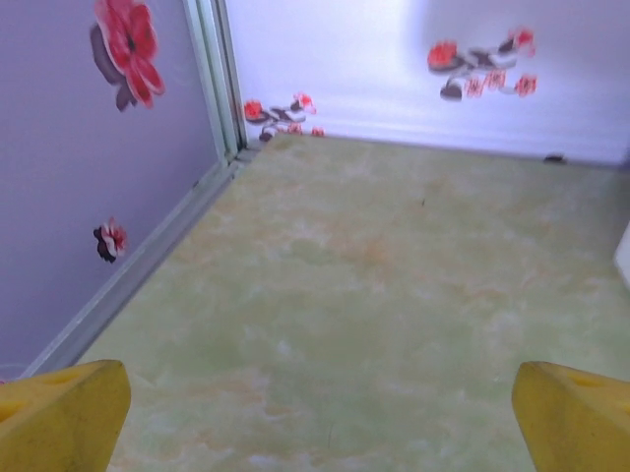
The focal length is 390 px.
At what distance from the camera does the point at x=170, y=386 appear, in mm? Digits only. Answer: 245
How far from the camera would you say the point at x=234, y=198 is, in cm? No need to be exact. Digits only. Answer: 41
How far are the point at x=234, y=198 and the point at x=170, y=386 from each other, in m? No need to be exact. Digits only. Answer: 0.21
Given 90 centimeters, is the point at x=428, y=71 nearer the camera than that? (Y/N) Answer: Y
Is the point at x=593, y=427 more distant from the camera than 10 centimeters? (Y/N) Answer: N
